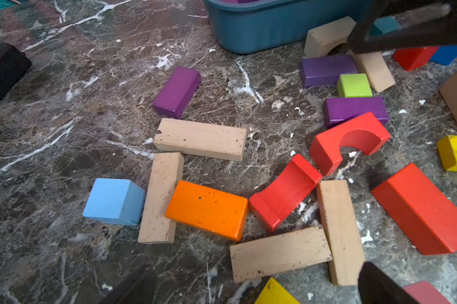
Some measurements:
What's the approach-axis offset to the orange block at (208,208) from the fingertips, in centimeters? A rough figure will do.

About 6cm.

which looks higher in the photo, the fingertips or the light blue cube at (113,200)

The light blue cube at (113,200).

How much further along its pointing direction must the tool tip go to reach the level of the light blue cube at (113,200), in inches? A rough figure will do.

About 3in.

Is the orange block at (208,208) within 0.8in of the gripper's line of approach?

No.

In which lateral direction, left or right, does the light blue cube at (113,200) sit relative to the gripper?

Left.

